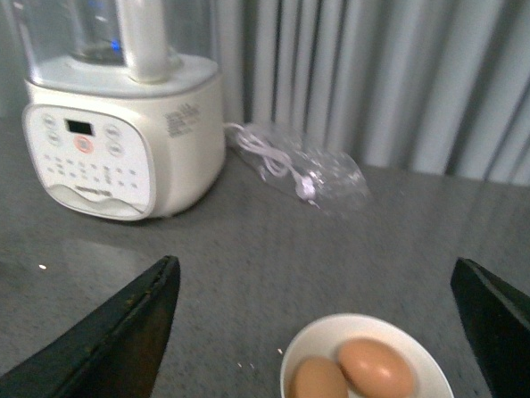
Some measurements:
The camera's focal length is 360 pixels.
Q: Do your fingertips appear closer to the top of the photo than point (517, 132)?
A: Nope
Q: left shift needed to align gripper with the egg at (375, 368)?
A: Nope
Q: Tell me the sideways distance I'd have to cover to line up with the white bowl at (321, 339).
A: Right by 23 millimeters
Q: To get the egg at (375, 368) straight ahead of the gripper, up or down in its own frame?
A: Down
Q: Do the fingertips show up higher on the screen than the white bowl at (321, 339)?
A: Yep
